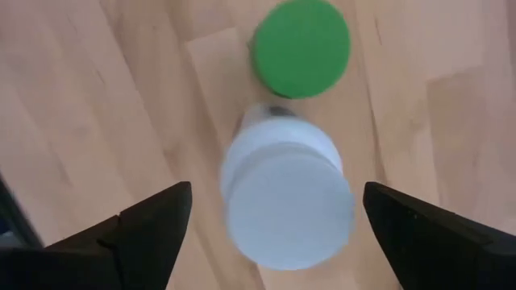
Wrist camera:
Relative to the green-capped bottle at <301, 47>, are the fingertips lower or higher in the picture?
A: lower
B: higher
A
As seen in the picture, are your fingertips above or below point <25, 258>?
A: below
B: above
B
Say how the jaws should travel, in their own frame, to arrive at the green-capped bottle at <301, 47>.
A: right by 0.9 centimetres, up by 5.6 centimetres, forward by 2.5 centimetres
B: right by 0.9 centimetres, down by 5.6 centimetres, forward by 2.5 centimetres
A
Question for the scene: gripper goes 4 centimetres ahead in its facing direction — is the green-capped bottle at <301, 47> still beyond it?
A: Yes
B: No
B
